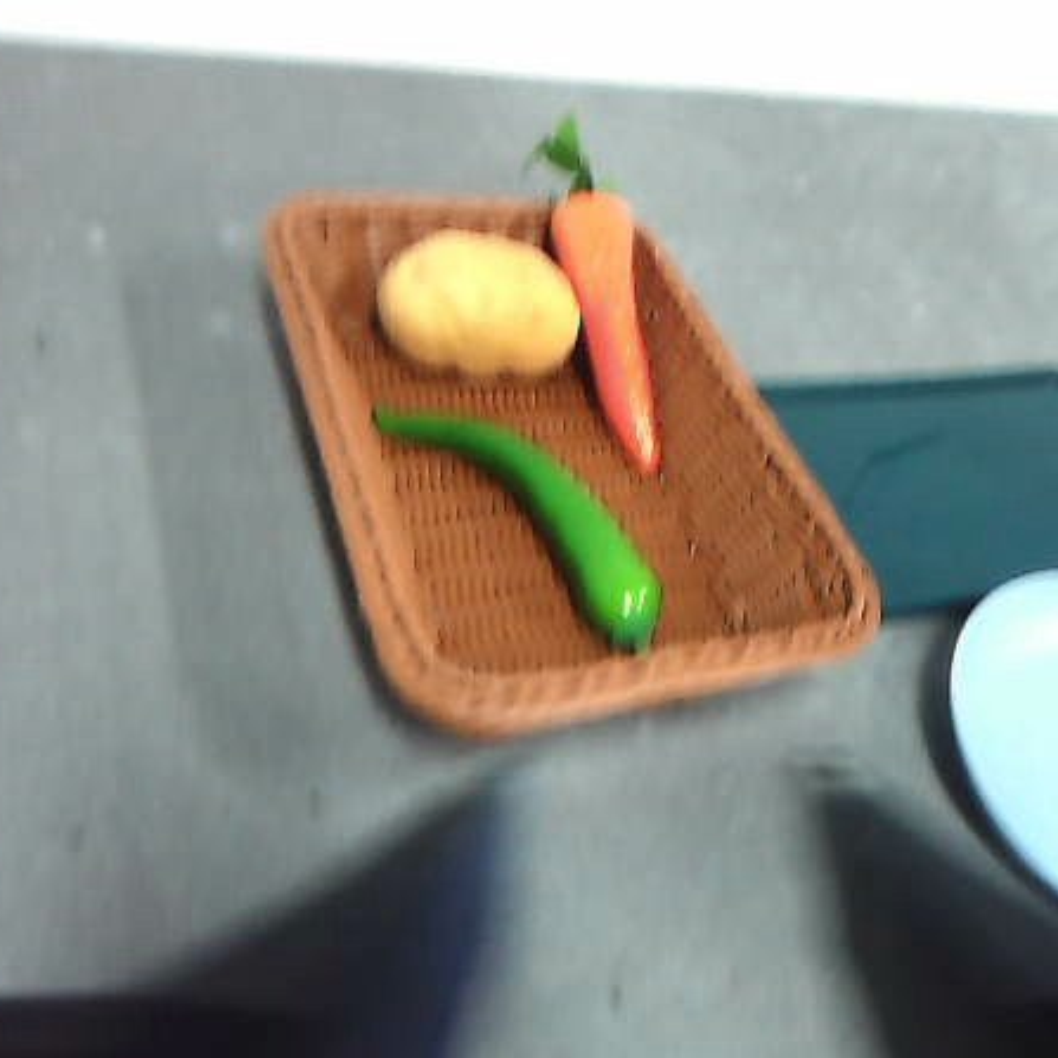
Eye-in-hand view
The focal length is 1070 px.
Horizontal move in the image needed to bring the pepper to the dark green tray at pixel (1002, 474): right.
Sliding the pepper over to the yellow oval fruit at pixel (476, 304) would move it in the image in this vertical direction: up.
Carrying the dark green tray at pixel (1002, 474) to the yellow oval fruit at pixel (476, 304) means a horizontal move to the left in the frame.
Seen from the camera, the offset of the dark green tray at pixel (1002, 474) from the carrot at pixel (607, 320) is 8.5 inches to the right, 2.6 inches down and 3.6 inches forward.
